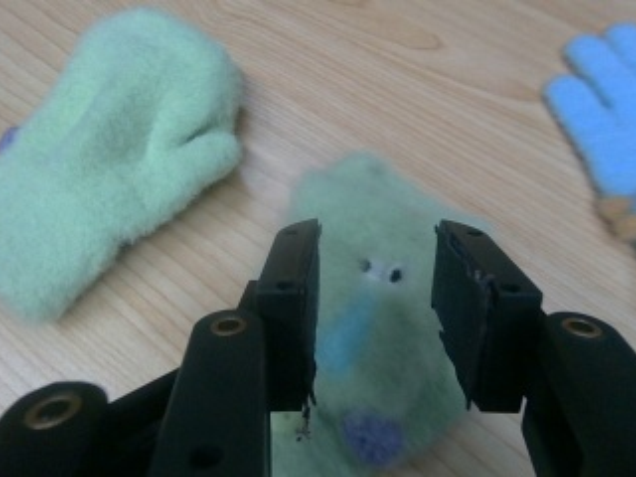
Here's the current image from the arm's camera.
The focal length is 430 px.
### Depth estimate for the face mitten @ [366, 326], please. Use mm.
roughly 109 mm

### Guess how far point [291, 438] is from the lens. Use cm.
roughly 11.2 cm

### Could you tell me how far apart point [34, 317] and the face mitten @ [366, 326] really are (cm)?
roughly 10.1 cm

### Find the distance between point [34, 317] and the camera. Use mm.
roughly 133 mm

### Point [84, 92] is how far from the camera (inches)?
roughly 6.2 in

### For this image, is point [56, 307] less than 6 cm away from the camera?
no

